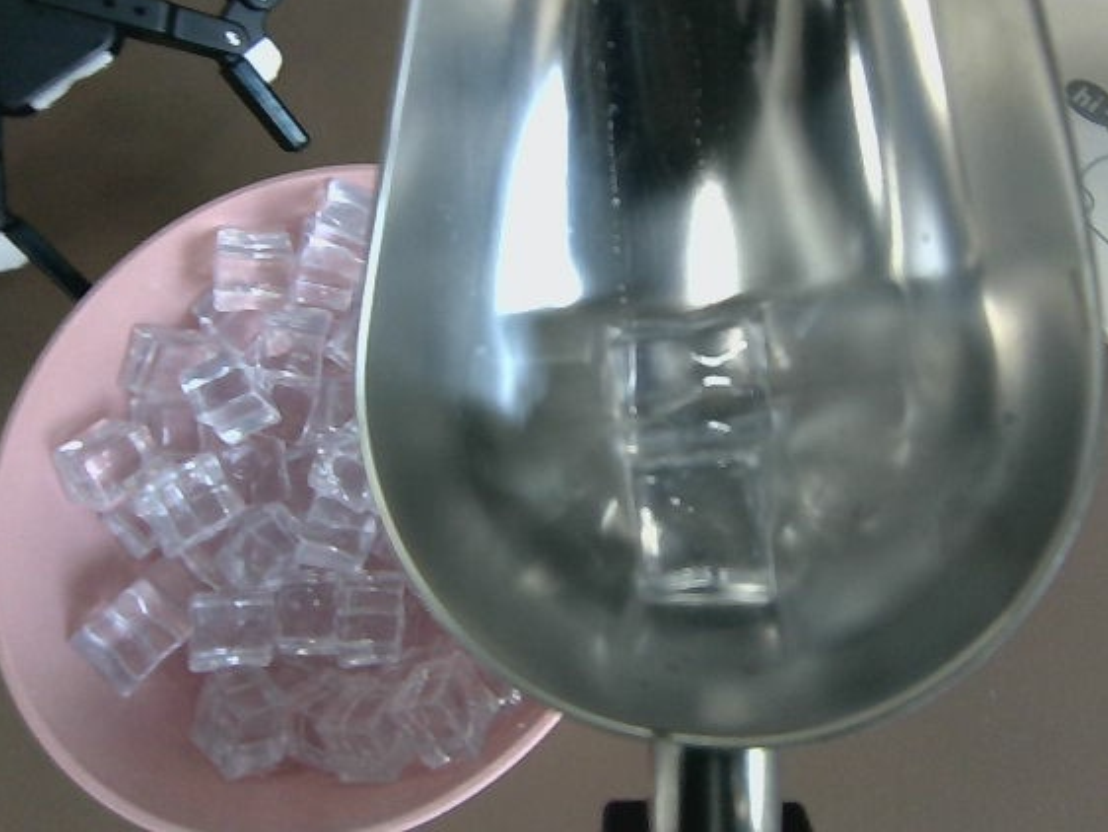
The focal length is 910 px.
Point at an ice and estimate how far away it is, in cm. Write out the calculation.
Location: (235, 624)
Edges: (193, 632), (275, 629)
Span in pixels = √((275 − 193)² + (632 − 629)²) = 82 px
True span ≈ 2.5 cm
Depth = focal length × true span / span in pixels = 910 × 2.5 / 82 = 27.7 cm
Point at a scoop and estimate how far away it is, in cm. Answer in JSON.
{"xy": [730, 328], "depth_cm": 14.7}
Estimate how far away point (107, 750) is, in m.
0.264
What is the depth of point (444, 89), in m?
0.146
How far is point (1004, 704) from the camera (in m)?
0.305
